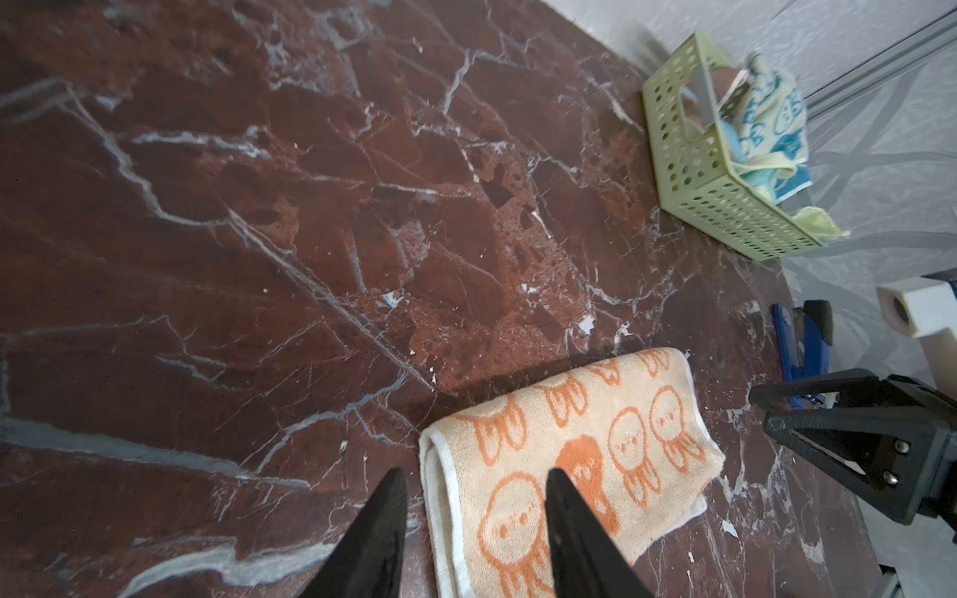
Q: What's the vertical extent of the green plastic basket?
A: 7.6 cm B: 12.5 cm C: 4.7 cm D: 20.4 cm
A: A
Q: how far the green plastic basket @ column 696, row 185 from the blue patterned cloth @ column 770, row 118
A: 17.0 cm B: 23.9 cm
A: B
